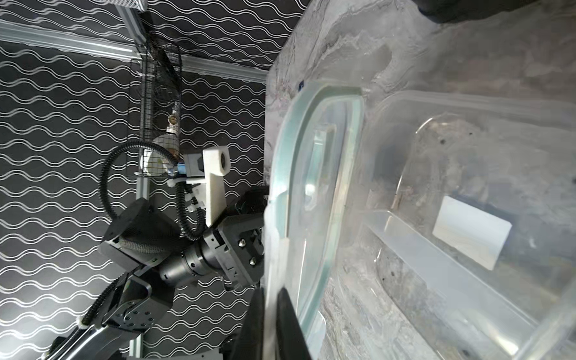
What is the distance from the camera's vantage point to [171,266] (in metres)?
0.251

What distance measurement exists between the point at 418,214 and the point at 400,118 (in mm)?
94

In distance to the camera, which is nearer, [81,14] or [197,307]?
[81,14]

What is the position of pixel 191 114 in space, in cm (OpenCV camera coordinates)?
(-33.9, -21.5, 73.7)

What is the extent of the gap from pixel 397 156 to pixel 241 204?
179mm

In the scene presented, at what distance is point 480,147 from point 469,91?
4.3cm

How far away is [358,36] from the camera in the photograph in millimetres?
304

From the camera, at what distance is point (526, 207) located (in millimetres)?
149

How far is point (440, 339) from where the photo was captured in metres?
0.195

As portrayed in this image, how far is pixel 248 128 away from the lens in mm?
812

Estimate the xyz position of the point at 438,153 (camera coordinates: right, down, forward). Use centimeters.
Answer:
(13.1, -2.2, 20.1)

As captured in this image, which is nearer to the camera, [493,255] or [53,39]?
[493,255]

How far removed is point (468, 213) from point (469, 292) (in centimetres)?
5.6

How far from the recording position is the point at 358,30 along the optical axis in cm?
30.5

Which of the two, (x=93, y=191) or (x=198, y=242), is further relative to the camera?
(x=93, y=191)

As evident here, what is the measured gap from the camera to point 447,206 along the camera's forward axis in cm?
19.3

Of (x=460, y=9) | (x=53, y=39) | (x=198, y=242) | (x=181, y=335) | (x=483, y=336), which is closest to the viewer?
(x=460, y=9)

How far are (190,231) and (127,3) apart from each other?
35.2 cm

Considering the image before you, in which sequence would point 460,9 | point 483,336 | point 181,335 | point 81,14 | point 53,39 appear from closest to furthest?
point 460,9 → point 483,336 → point 81,14 → point 53,39 → point 181,335

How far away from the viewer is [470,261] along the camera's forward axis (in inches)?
6.94

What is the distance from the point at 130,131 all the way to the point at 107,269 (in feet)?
1.363

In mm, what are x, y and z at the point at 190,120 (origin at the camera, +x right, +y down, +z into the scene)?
(-342, -195, 735)

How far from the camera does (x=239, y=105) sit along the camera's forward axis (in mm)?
796
